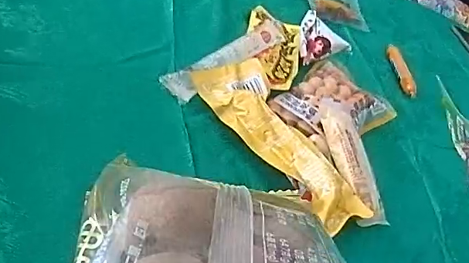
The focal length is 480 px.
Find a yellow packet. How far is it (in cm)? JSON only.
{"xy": [236, 90], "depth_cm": 37.3}
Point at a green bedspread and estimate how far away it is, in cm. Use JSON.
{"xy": [56, 17], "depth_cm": 39.2}
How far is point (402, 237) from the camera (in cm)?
36.2
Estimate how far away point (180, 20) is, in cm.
45.3
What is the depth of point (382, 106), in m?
0.441
